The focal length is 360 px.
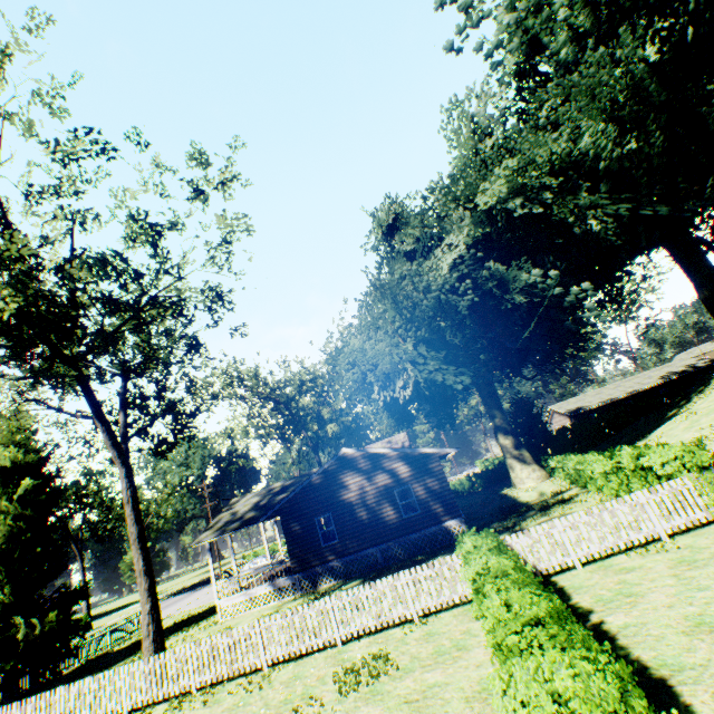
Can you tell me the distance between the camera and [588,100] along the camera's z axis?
697 inches

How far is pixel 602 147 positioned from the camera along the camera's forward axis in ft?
65.1

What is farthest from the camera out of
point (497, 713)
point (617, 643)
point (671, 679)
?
point (617, 643)

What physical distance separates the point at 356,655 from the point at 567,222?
25249mm

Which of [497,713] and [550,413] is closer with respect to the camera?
[497,713]

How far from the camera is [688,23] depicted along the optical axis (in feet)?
47.1

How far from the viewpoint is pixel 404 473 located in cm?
2094

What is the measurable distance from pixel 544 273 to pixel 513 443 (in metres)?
13.2

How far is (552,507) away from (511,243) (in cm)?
1532

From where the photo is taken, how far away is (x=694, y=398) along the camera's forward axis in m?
23.8

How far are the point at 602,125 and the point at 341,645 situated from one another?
87.9 ft

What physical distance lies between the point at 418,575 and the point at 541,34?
15.9 m

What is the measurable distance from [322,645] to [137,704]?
710 cm

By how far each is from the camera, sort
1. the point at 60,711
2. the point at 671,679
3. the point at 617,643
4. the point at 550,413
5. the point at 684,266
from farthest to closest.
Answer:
the point at 550,413 > the point at 684,266 > the point at 60,711 > the point at 617,643 > the point at 671,679

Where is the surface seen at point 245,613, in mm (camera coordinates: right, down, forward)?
(-6369, 14691, 20484)

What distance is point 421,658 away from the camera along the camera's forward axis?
8555mm

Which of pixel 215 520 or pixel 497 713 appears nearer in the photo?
pixel 497 713

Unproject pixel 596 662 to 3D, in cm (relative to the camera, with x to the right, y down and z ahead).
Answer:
(247, 315, 368)

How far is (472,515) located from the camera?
1011 inches

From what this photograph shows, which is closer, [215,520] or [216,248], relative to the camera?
[216,248]

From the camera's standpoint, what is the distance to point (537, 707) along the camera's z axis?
327 centimetres

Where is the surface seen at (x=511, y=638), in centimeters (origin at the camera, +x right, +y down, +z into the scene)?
(191, 348, 441)

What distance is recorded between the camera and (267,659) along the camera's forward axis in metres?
11.3
